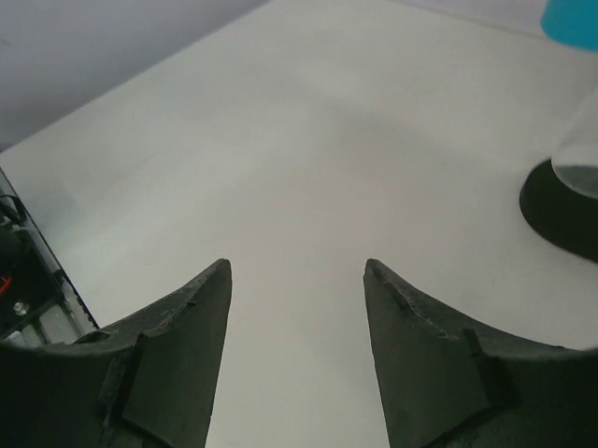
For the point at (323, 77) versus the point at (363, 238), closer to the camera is the point at (363, 238).
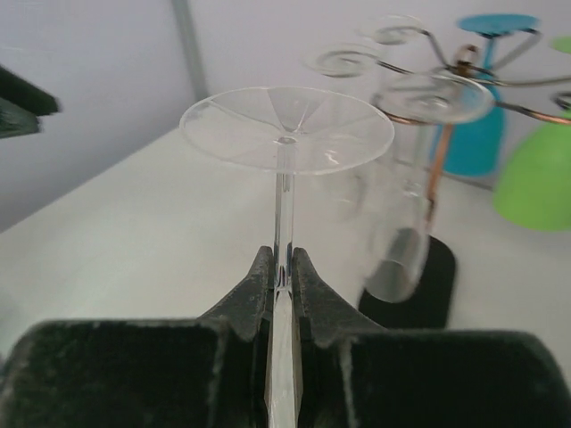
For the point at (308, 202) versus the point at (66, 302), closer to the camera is the point at (66, 302).
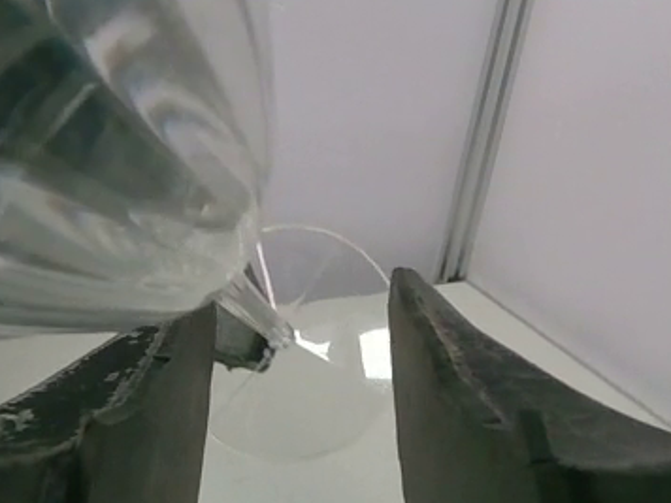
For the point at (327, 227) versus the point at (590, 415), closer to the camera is the point at (590, 415).
